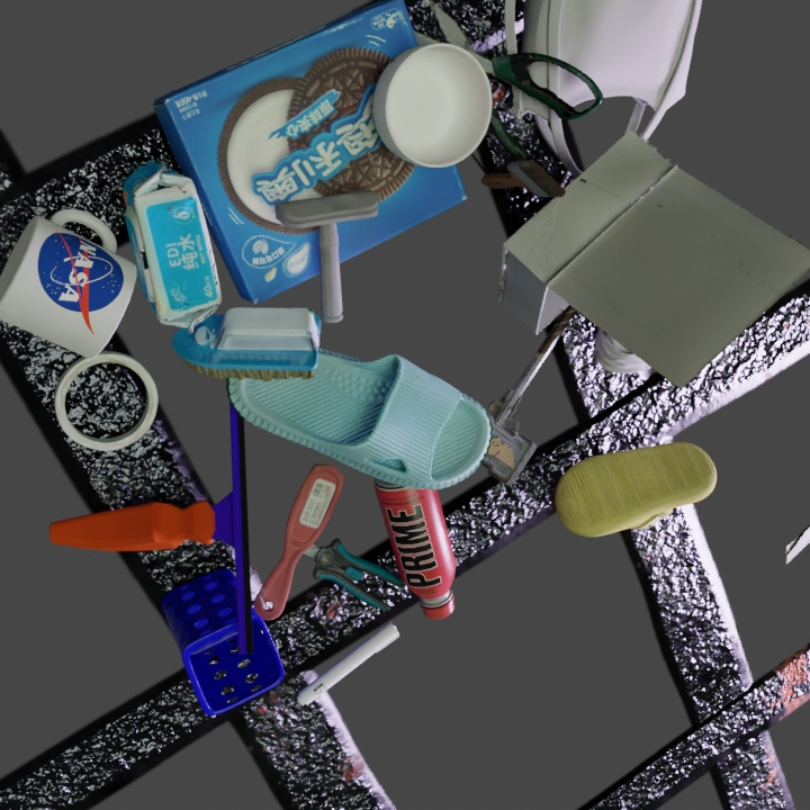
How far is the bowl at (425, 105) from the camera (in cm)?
90.7
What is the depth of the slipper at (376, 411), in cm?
99.7
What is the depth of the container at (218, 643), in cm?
101.0
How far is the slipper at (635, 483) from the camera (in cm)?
118.2
